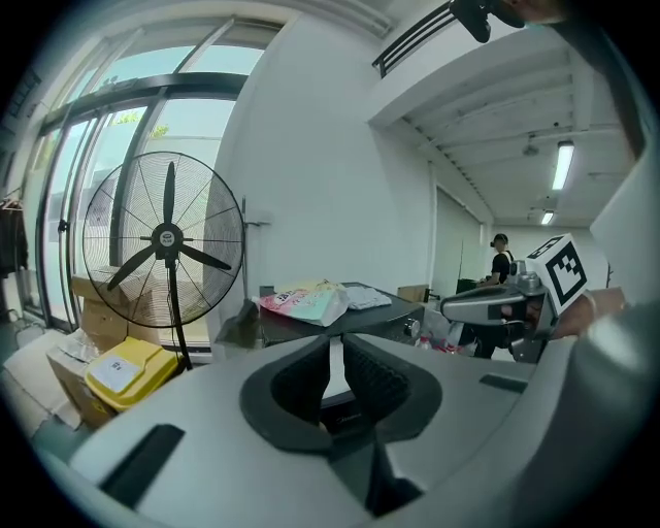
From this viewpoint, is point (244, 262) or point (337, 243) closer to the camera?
point (244, 262)

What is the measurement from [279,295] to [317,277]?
2.238 feet

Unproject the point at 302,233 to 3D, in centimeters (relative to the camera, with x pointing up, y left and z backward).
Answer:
(19.4, 20.0, -108.1)

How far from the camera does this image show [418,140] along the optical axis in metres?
1.55

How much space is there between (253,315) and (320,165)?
1162 mm

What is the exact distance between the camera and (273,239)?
3.266ft

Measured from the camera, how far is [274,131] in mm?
897

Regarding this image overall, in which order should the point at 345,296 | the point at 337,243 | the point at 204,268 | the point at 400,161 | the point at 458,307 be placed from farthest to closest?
the point at 400,161
the point at 337,243
the point at 204,268
the point at 345,296
the point at 458,307

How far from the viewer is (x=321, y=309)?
15.01 inches

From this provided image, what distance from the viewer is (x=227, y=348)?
72.4 cm

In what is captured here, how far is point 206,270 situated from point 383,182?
1.58 meters

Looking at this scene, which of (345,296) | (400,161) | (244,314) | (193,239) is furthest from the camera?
(400,161)

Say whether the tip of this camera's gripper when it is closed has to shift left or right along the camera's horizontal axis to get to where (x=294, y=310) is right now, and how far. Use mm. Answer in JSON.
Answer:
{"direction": "left", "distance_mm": 107}

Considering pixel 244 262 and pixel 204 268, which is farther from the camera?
pixel 244 262

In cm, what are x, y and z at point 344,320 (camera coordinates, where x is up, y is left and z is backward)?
(-17.7, -4.2, -44.7)

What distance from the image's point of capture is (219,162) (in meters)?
0.77

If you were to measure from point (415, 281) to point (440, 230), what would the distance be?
4.251 ft

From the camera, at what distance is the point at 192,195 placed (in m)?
0.57

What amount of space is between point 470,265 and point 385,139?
13.054 ft

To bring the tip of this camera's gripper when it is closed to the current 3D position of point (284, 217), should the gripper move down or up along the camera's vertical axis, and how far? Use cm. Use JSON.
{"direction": "up", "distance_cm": 35.1}

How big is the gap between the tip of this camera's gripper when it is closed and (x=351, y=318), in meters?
0.38

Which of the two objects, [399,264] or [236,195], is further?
[399,264]

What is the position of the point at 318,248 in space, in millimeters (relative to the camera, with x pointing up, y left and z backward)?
(96, 95, -1146)

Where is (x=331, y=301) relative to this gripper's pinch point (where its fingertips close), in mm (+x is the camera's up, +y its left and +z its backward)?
(-58, 6, -309)

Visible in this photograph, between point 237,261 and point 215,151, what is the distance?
108.4 cm

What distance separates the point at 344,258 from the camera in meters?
1.26

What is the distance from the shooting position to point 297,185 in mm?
1027
